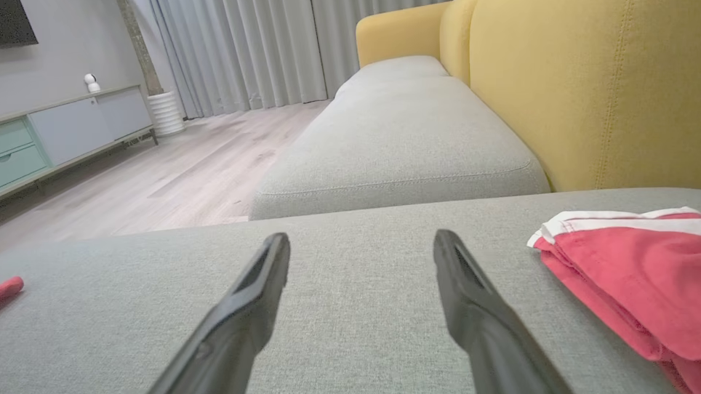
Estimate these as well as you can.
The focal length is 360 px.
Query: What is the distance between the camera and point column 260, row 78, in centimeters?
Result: Around 381 cm.
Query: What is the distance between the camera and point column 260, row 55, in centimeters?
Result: Around 373 cm.
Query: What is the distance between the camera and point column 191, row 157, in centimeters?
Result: Around 245 cm.
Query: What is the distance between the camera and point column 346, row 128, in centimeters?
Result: Around 89 cm.
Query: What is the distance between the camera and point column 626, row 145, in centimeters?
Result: Around 49 cm.
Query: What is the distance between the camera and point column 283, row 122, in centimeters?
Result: Around 304 cm.
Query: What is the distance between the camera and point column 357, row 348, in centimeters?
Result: Around 24 cm.
